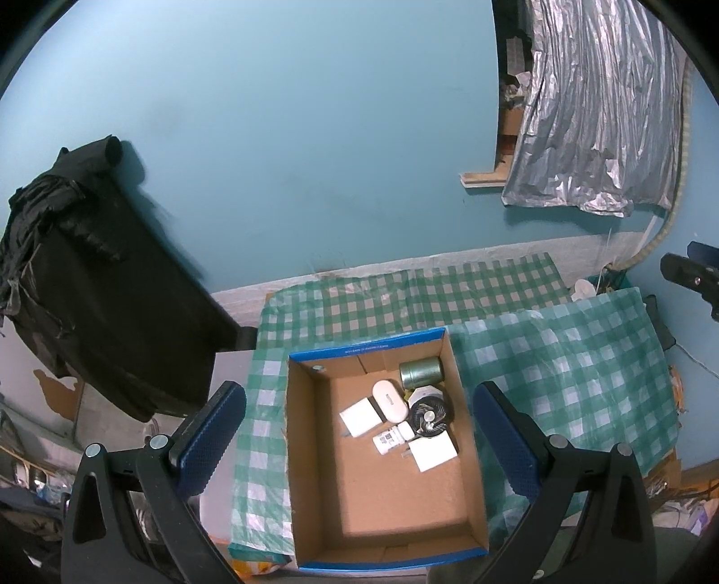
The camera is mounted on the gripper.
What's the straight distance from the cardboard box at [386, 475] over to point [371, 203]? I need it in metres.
About 0.675 m.
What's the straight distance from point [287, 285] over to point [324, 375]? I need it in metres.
About 0.651 m.
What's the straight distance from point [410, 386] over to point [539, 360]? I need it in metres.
About 0.238 m.
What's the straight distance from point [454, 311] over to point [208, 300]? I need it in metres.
About 0.963 m.
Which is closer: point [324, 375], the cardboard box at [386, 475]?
The cardboard box at [386, 475].
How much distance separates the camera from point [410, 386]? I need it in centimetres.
About 39.7 cm.
